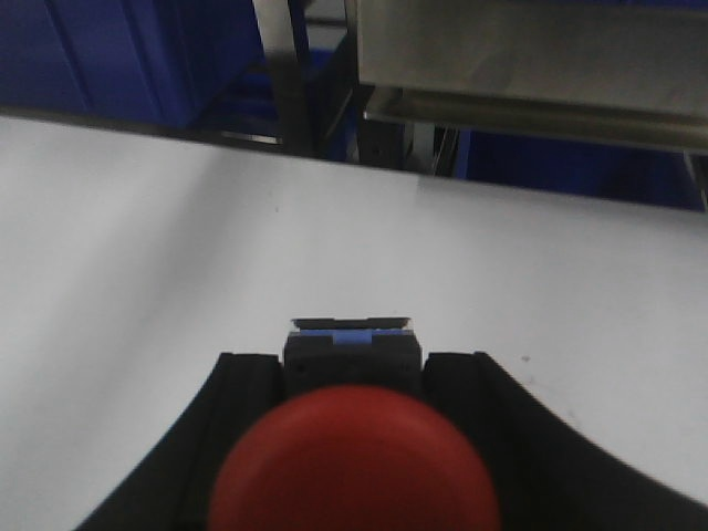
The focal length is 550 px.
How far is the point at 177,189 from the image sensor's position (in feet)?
1.80

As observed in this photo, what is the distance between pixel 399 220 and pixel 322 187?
0.285ft

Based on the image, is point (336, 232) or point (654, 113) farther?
point (336, 232)

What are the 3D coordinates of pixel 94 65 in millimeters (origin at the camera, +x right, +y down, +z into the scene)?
(-304, -215, 647)

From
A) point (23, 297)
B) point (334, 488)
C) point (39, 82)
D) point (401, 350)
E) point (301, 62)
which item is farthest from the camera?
point (39, 82)

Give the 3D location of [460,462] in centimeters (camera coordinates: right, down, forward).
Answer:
(1.4, 2.8, 7.3)

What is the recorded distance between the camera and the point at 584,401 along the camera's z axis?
0.39 meters

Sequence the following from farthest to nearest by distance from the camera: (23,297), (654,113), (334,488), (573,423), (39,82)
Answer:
(39,82)
(23,297)
(654,113)
(573,423)
(334,488)

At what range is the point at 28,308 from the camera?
1.556ft

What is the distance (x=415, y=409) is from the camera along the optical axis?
0.08 m

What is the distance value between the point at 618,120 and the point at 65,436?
480 mm

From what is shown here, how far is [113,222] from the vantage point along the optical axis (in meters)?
0.53

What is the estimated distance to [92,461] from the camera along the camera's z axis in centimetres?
38.9

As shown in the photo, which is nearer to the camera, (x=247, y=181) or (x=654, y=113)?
(x=654, y=113)

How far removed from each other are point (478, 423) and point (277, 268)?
0.40 m

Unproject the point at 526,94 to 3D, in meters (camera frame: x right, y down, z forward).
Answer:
(0.130, -0.117, 0.416)

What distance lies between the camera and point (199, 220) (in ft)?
1.71

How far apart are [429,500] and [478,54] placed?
38.6 cm

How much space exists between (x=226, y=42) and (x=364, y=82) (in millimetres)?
350

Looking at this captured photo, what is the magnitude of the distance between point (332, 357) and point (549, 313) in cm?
36.3

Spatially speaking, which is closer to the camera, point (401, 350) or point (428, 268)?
point (401, 350)

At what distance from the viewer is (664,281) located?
1.451ft

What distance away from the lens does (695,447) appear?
0.37 metres
